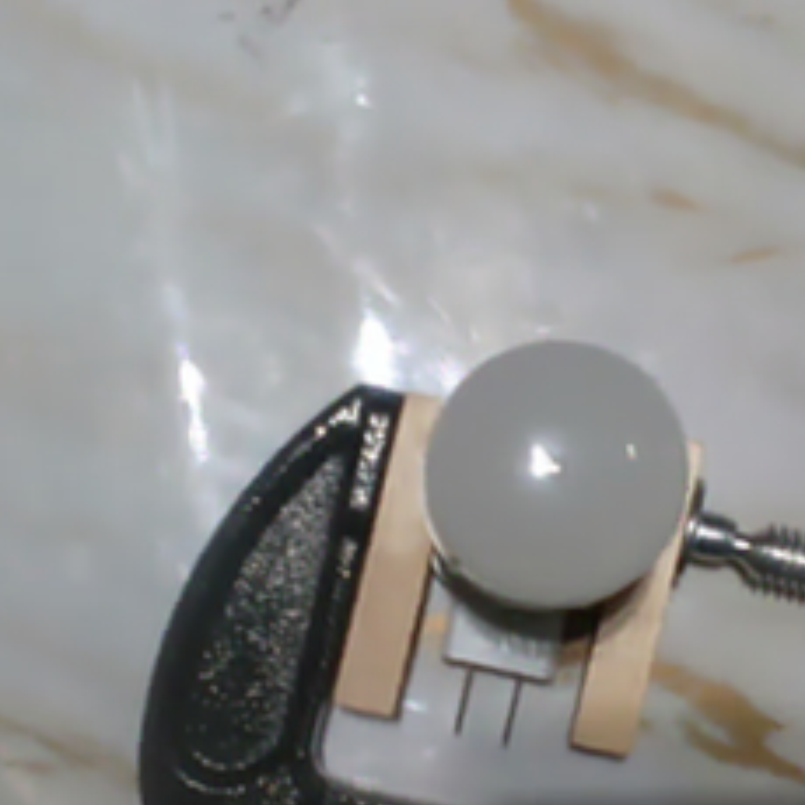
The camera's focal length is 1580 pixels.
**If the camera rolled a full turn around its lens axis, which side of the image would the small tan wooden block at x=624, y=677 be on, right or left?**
right

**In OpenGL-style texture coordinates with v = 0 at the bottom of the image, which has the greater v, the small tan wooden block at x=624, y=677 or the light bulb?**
the light bulb

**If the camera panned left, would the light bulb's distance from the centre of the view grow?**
yes

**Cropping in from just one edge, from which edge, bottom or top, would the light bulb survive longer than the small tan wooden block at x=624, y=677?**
bottom

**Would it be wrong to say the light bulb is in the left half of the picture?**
yes

